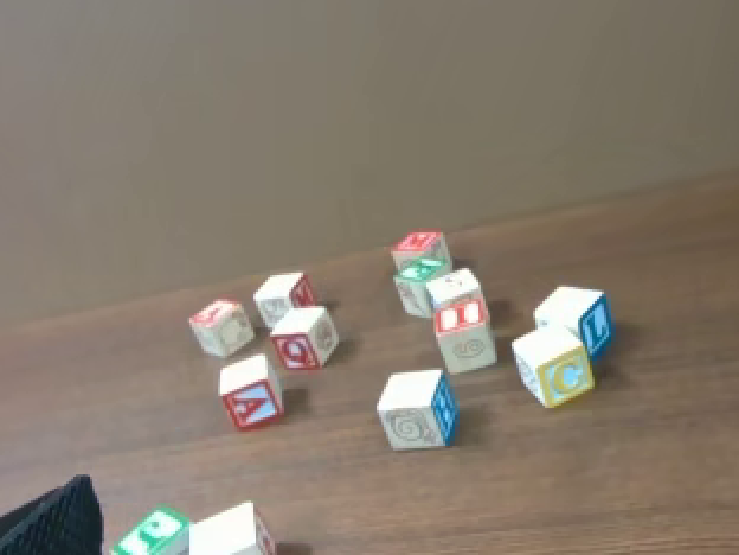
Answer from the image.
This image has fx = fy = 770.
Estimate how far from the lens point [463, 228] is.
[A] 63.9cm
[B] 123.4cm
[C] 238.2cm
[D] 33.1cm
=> A
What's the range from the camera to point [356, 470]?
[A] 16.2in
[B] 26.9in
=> A
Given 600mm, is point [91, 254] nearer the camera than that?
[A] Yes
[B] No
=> B
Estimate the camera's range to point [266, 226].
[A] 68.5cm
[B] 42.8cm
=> A
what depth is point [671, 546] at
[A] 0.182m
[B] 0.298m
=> B
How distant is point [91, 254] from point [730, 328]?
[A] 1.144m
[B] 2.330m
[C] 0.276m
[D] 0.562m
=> D
